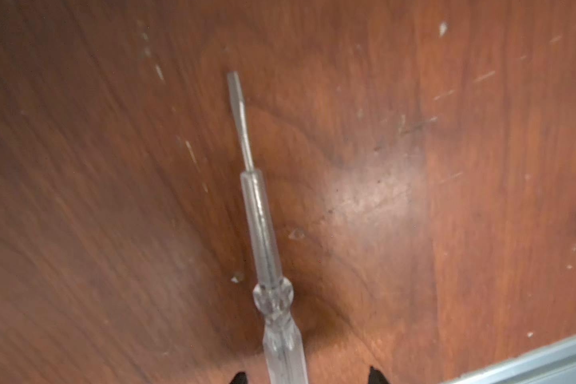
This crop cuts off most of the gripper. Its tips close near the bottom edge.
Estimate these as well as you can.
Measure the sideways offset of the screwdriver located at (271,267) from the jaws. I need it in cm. Left 1.4 cm.
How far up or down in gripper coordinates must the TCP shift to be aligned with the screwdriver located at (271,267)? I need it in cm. Up 3.5 cm.
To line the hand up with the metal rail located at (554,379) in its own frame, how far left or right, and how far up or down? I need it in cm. Right 13.3 cm, down 4.9 cm.
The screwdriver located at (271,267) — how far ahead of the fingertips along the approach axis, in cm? 1.2 cm.
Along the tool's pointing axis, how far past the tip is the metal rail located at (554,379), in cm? 3.3 cm.
